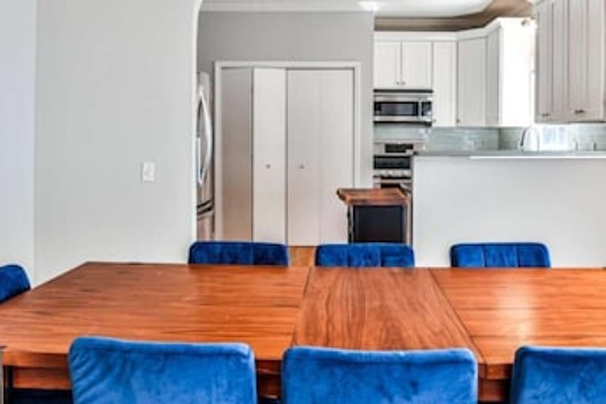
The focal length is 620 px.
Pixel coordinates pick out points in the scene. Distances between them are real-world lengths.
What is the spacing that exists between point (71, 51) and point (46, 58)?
15cm

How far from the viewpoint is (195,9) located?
11.4 ft

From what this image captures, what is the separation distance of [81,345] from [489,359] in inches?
35.5

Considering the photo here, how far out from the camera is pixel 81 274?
2274mm

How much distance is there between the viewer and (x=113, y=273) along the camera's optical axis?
2.30m

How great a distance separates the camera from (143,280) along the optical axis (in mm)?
2195

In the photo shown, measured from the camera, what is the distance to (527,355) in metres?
1.32

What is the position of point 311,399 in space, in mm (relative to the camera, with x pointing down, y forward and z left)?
(414, 1342, -20)

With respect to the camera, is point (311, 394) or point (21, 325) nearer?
point (311, 394)

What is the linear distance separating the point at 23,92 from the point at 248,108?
10.0ft

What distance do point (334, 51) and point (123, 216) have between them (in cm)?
328

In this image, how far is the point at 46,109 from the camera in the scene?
3584 millimetres

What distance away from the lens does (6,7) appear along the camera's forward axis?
3261 mm

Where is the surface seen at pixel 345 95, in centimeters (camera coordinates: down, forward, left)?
(-110, 623, -44)

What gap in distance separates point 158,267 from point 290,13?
4.32 m

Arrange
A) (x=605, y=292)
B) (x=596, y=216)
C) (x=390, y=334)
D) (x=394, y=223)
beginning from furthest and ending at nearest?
1. (x=394, y=223)
2. (x=596, y=216)
3. (x=605, y=292)
4. (x=390, y=334)

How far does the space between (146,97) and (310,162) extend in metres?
3.04

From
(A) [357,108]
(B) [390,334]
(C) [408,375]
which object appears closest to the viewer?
(C) [408,375]

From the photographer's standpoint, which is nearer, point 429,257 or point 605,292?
point 605,292

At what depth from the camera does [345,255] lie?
2509 mm

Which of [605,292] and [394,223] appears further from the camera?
[394,223]

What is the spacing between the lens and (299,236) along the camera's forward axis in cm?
655

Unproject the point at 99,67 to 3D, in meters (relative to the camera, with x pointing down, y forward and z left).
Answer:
(-0.78, 3.53, 1.17)
